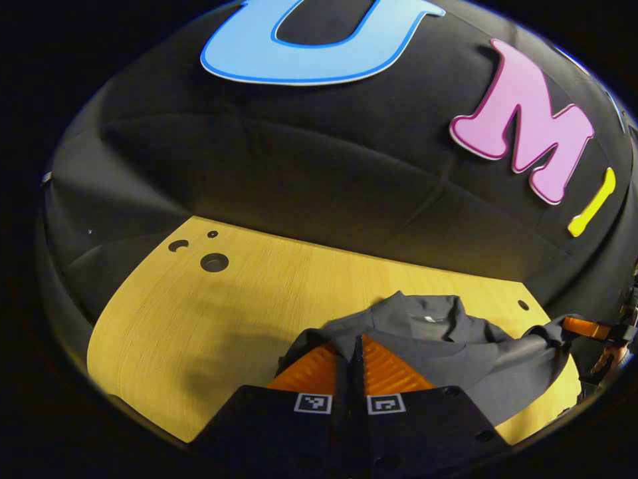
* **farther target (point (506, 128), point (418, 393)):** Point (506, 128).
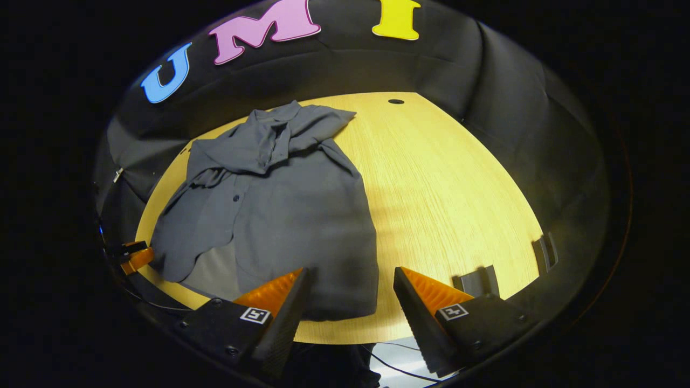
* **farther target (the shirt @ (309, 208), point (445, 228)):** The shirt @ (309, 208).
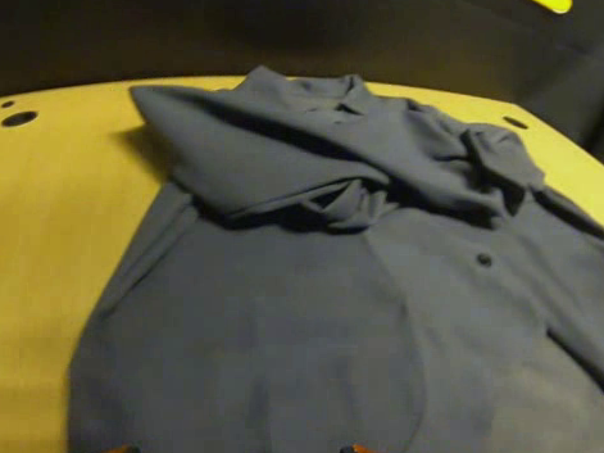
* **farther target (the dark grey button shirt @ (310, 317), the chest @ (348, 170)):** The chest.
